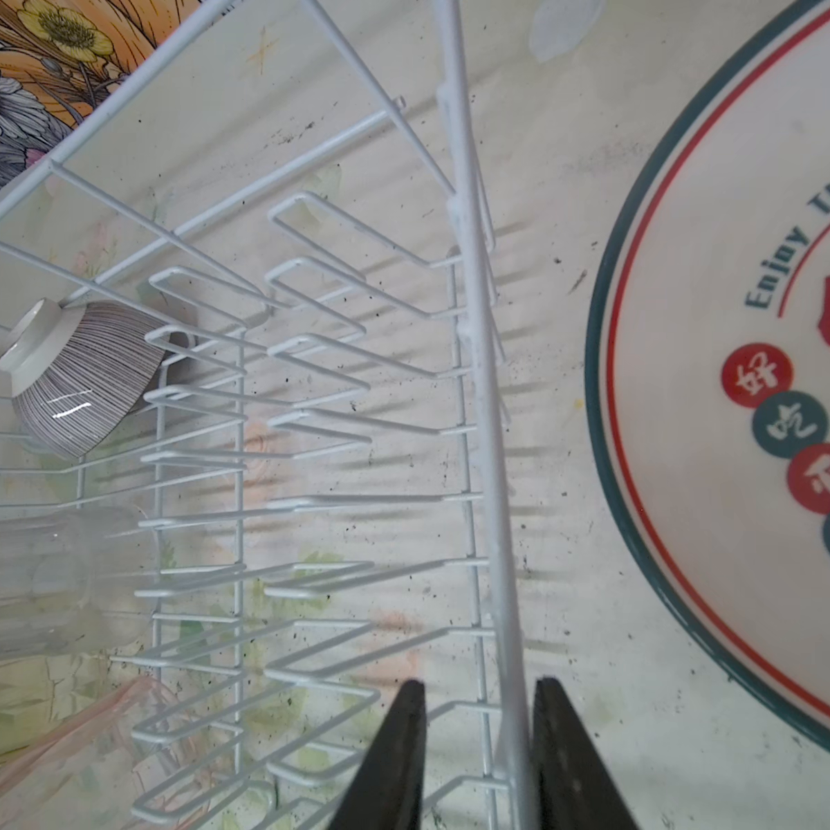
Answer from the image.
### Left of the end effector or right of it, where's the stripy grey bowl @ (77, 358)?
Compared with the jaws, the stripy grey bowl @ (77, 358) is off to the left.

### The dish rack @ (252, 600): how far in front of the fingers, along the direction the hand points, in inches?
Along where the gripper points, the separation between its tips and the dish rack @ (252, 600) is 5.9 in.

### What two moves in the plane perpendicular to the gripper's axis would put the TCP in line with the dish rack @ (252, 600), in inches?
The in-plane displacement from the gripper axis to the dish rack @ (252, 600) amounts to 5.2 in left and 4.7 in down.

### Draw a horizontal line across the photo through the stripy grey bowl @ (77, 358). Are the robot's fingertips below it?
Yes.

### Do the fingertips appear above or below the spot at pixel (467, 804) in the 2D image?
The fingertips appear above the spot at pixel (467, 804) in the 2D image.

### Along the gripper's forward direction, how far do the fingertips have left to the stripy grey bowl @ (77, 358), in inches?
The remaining forward travel before the fingers are even with the stripy grey bowl @ (77, 358) is 8.4 in.

